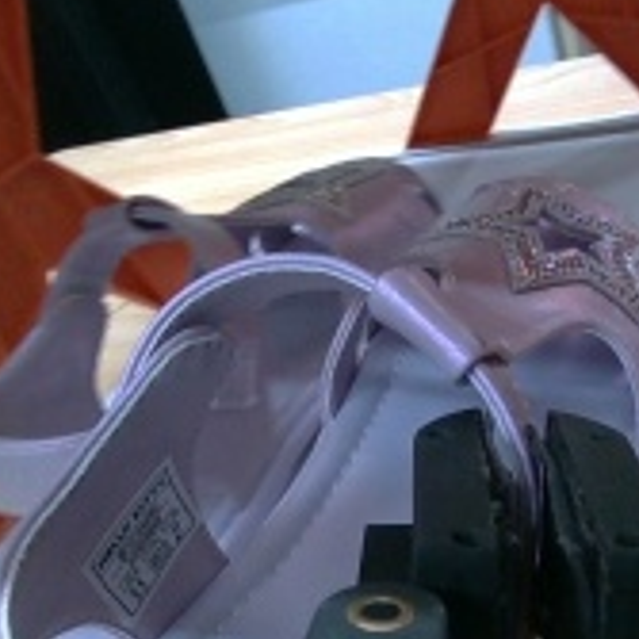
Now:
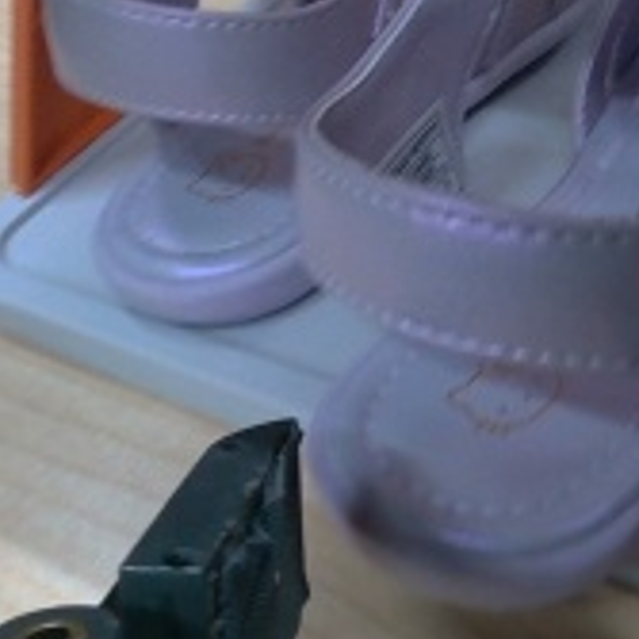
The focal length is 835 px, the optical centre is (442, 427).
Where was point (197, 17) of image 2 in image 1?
[56, 443]
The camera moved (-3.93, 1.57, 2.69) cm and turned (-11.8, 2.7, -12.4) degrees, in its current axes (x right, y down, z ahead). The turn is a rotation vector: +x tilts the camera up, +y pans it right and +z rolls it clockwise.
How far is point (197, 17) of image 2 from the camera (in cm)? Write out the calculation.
Same point in image 1: (56, 443)
Lens distortion: small
Corrected for the turn = (56, 443) rotated by (11.8, -2.7, 12.4) degrees = (21, 176)
Parallax in x = 21 - 197 = -176 px
Pixels from centre = 21 - 442 = -421 px
Depth = (focal length * move right - pixels from centre * move ahead) / parallax = (835 * (-3.93) - (-421) * 2.69) / (-176) = (-3281.55 - (-1132.49)) / (-176) = -2149.06 / (-176) = 12.2 cm
